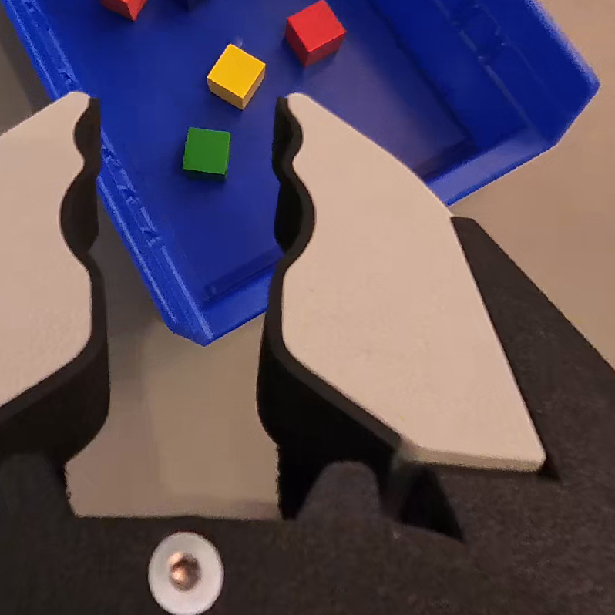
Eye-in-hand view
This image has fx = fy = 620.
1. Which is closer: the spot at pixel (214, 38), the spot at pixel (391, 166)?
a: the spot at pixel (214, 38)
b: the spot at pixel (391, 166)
b
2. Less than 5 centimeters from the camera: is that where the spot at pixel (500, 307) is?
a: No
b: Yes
a
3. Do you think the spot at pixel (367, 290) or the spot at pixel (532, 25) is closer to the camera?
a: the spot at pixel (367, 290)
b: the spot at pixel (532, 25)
a
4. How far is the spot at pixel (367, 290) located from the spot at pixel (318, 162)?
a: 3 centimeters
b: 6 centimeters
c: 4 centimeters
a
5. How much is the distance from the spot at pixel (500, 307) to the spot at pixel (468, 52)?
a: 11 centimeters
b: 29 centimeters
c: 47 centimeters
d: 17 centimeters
b
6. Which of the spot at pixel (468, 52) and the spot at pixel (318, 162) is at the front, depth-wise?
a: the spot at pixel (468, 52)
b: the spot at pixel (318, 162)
b
